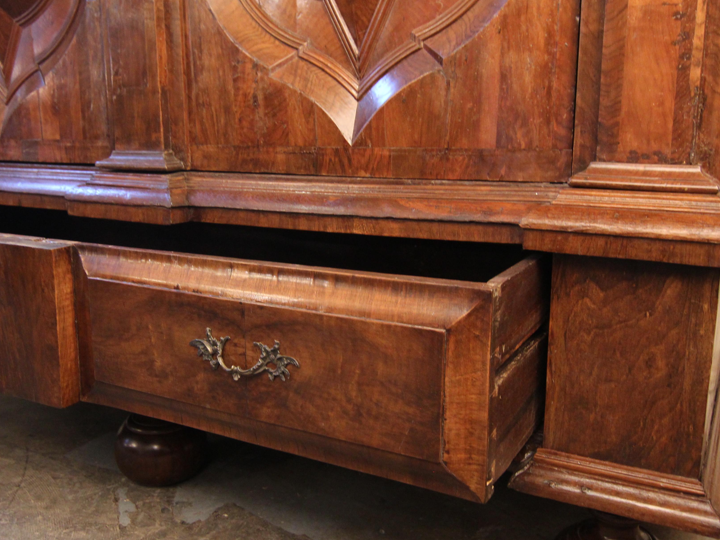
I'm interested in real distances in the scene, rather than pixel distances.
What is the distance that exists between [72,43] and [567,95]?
79cm

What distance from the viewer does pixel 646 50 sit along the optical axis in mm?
733

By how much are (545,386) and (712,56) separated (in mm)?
392

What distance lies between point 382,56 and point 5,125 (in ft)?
2.44

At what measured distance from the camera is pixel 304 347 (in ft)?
2.37

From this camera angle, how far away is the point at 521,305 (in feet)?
2.35

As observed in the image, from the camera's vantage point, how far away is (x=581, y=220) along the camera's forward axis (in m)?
0.74

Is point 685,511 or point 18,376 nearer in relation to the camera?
point 685,511

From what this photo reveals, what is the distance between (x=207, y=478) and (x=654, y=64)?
0.88 m

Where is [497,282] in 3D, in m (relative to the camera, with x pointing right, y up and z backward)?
(0.13, -0.01, -0.65)

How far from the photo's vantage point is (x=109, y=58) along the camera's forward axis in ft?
3.38

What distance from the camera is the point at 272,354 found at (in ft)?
2.44

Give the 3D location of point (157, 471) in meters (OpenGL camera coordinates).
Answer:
(-0.32, -0.31, -1.05)

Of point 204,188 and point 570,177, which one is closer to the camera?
point 570,177

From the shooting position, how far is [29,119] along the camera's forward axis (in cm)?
117

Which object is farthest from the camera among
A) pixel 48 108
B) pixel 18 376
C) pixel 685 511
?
pixel 48 108

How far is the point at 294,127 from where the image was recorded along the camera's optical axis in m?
0.94

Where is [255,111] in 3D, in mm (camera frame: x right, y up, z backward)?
(-149, 225, -960)

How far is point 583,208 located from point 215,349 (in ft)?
1.43

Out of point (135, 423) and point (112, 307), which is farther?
point (135, 423)

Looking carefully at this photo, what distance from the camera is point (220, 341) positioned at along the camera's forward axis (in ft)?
2.54

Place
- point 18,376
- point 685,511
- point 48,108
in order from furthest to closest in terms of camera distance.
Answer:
point 48,108 → point 18,376 → point 685,511

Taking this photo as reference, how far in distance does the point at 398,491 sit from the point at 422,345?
0.52 m
